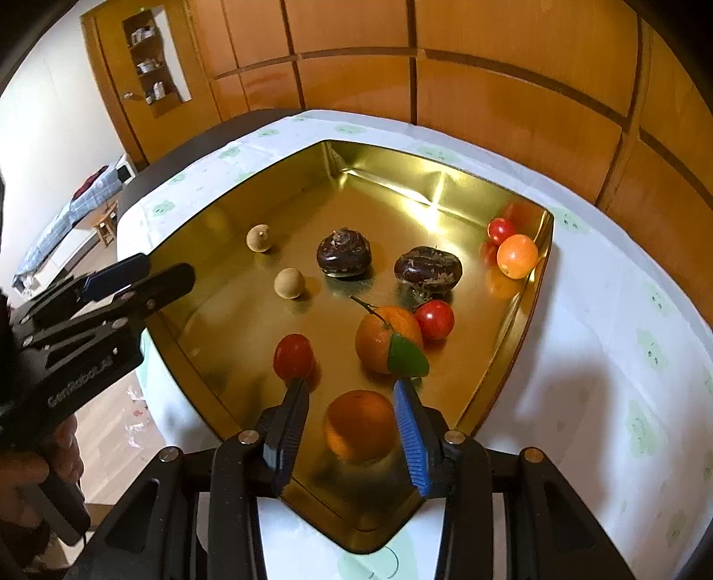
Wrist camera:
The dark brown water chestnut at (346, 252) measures 4.2 cm across.
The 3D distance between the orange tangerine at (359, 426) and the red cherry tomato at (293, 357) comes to 6.2 cm.
